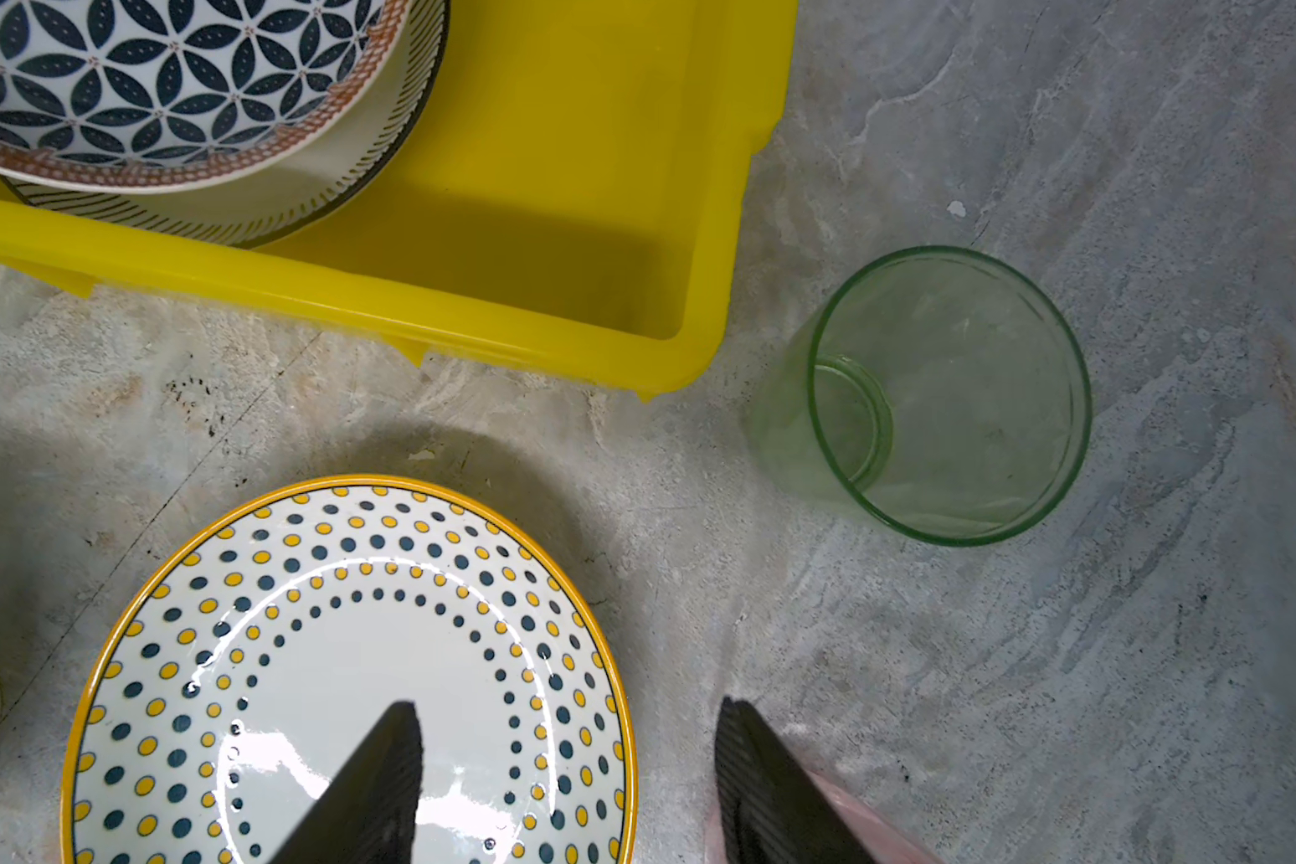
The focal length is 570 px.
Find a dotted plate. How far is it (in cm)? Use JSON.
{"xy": [362, 594], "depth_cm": 23.5}
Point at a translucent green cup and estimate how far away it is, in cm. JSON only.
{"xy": [920, 413], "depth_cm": 23.7}
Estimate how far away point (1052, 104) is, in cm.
27.6
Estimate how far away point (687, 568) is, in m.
0.246
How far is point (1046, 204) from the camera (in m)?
0.269
